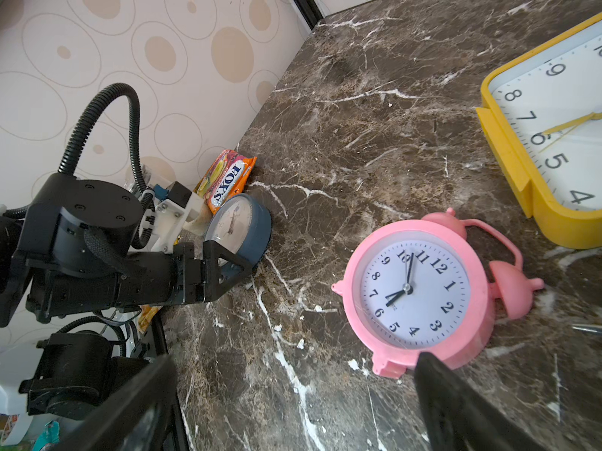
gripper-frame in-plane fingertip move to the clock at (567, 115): 196 millimetres right / 72 millimetres up.
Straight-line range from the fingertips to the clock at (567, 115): 248 millimetres.
